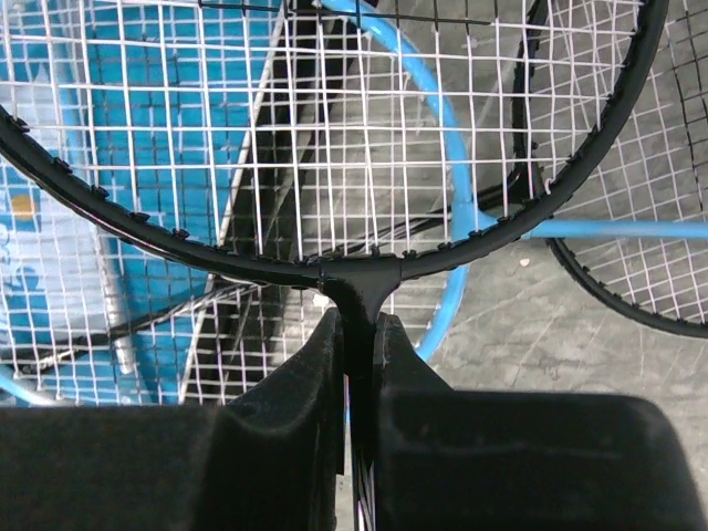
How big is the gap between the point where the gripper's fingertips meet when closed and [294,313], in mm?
97

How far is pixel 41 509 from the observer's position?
31mm

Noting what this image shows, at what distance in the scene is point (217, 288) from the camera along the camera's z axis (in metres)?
0.229

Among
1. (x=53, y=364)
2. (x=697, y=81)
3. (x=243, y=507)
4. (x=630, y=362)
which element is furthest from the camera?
(x=53, y=364)

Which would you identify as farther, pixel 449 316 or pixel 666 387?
pixel 666 387

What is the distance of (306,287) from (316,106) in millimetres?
104

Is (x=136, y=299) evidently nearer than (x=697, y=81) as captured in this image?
No

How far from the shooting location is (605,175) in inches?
7.93

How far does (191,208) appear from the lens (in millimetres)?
221

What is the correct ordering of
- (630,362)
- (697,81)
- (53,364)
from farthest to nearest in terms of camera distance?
1. (53,364)
2. (630,362)
3. (697,81)

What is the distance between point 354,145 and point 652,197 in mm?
132

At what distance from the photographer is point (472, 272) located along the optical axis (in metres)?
0.222

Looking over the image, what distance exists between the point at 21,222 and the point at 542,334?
25.0 cm

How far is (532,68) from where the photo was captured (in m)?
0.189

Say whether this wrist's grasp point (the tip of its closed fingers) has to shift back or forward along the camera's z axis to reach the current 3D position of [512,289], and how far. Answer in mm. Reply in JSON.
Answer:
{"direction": "forward", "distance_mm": 72}

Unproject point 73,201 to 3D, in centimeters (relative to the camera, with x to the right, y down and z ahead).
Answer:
(-6.0, -1.4, 10.6)

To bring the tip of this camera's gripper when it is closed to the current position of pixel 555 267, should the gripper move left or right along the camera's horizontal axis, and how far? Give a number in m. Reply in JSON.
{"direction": "right", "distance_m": 0.088}

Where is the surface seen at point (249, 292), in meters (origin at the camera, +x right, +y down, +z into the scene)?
(-0.049, 0.013, 0.231)

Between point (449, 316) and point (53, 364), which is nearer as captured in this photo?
point (449, 316)

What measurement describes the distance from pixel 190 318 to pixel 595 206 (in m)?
0.195

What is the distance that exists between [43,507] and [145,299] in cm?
21.7

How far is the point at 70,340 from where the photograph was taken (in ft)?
0.796

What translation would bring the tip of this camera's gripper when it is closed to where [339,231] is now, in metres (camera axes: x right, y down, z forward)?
(-0.012, -0.033, 0.072)

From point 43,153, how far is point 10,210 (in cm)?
15.5

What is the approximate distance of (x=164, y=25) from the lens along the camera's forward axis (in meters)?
0.201

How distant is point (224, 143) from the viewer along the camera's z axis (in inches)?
8.27

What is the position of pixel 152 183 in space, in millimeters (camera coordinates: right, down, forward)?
(-90, -37, 220)
